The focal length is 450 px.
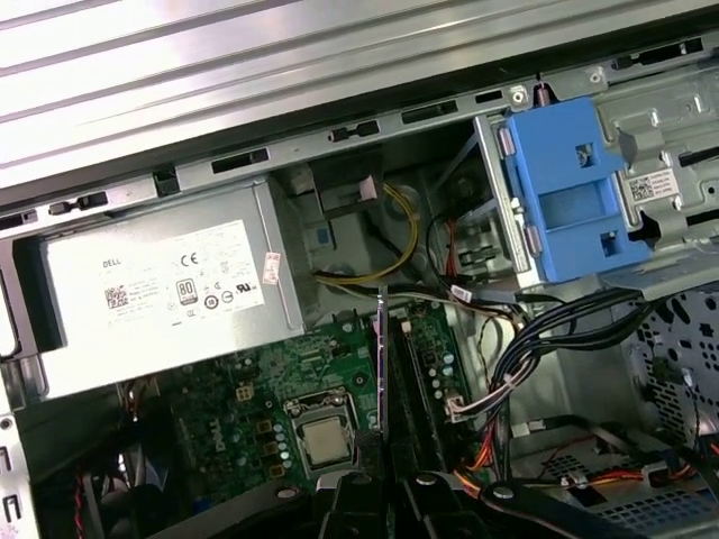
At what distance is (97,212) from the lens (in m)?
0.208

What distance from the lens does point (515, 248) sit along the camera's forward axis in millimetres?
209

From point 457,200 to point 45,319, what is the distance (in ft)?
0.922

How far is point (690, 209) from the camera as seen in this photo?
211mm

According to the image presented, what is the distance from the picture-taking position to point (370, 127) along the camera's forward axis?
20.8 cm

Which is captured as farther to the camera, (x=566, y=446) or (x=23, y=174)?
(x=566, y=446)

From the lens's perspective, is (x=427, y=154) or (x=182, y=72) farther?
(x=427, y=154)

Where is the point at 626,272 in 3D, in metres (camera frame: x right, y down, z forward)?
(0.126, -0.001, 0.207)

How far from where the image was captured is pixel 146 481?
10.80 inches

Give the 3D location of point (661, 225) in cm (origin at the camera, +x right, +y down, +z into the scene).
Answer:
(14.4, -2.3, 20.8)

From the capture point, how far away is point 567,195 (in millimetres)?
209

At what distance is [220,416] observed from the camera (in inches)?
13.93

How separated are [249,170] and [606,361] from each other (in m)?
0.327

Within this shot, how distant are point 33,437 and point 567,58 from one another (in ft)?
1.018

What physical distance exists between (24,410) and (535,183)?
0.263 m

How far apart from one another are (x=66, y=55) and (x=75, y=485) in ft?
0.668

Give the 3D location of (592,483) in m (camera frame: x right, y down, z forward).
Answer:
(0.160, 0.142, 0.299)

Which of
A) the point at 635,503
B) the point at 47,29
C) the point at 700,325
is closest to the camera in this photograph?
the point at 47,29

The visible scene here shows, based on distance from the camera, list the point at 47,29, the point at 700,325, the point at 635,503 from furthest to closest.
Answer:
the point at 700,325 → the point at 635,503 → the point at 47,29

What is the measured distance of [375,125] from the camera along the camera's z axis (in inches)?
8.21

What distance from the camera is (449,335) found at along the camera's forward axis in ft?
1.165

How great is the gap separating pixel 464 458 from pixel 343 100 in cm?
27.0
